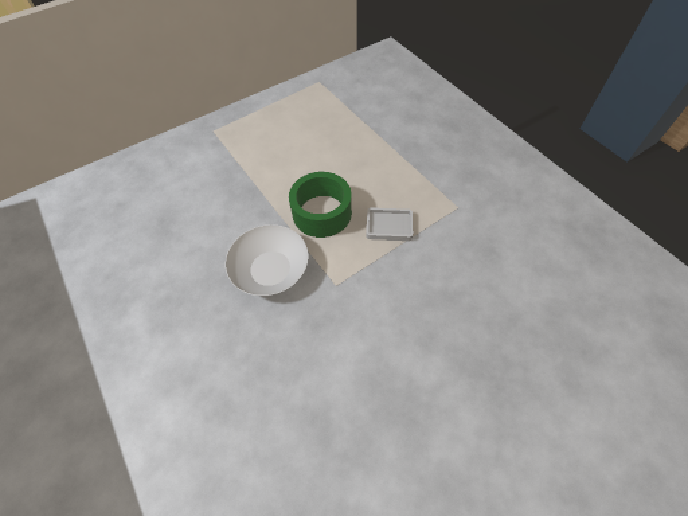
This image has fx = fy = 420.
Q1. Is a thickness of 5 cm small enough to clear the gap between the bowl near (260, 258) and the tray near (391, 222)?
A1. yes

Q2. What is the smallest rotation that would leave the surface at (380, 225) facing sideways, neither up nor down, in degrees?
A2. 90

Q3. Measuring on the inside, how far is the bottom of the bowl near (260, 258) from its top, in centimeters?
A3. 3

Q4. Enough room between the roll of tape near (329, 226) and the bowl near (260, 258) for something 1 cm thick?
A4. yes

